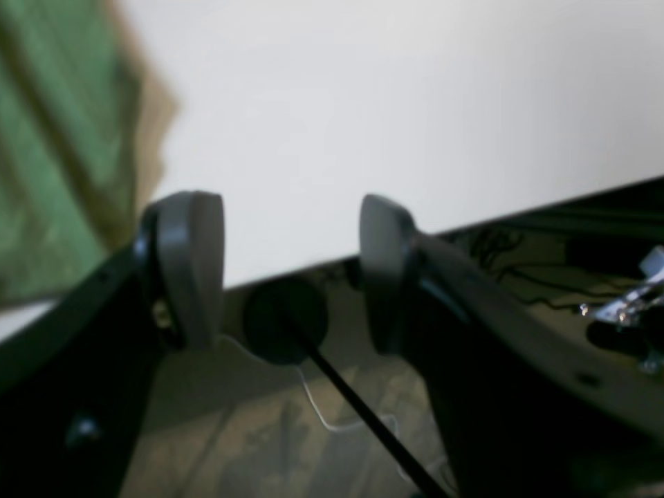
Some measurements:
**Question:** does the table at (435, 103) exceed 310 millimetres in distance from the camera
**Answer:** no

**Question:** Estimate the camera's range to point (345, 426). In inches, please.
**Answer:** 37.1 inches

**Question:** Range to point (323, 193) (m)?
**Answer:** 0.165 metres

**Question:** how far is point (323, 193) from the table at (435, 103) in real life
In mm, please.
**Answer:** 69 millimetres

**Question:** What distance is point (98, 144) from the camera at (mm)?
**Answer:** 128 millimetres

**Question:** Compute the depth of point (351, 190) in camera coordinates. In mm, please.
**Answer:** 170 millimetres

